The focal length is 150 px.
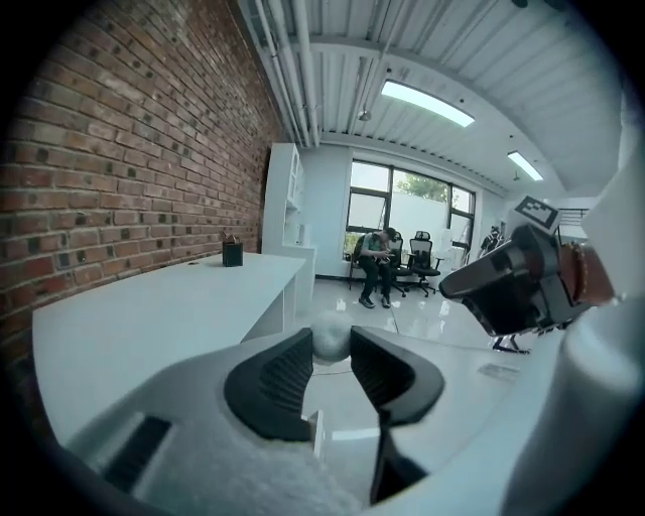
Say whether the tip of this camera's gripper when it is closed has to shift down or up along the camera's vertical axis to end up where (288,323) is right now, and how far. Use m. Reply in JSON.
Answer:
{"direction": "down", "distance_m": 0.509}

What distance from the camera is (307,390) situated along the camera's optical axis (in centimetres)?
75.7

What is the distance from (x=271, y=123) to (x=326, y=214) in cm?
174.7

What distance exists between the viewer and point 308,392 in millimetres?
742

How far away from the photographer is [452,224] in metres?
3.221

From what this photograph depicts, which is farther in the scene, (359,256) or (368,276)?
(359,256)

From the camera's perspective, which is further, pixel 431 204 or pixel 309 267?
pixel 431 204

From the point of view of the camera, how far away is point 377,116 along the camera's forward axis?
188.6cm

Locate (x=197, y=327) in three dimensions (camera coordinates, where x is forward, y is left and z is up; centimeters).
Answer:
(25.8, 29.2, -16.2)

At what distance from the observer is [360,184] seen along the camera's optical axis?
10.015ft

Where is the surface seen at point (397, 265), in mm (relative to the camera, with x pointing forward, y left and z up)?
(2834, -1366, -222)

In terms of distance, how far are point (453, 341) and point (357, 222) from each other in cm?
266.5

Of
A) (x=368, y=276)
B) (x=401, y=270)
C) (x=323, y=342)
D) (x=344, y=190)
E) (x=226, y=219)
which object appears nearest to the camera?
(x=323, y=342)

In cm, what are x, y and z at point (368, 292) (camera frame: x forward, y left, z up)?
(210.1, -57.6, -55.1)

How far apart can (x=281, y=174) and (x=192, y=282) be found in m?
1.445

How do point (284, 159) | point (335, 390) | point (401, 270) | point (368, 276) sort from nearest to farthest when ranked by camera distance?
point (335, 390)
point (284, 159)
point (368, 276)
point (401, 270)

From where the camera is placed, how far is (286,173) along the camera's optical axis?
1.518 meters

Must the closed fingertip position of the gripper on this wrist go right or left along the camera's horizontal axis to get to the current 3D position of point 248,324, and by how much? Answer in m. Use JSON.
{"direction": "left", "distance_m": 0.196}

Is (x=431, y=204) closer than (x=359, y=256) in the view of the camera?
No

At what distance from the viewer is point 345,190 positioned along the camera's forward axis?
2.789 meters

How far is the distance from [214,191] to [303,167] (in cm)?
223.1

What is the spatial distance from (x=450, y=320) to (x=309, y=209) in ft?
9.567

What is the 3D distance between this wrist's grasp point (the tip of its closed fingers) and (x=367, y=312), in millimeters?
1945

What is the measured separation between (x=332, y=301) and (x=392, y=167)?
3.073 metres

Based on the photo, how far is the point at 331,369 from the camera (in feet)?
3.115

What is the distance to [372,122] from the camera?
2.058 metres

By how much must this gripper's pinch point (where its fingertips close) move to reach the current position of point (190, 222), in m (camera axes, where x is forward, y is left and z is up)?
(0.568, 0.782, 0.235)
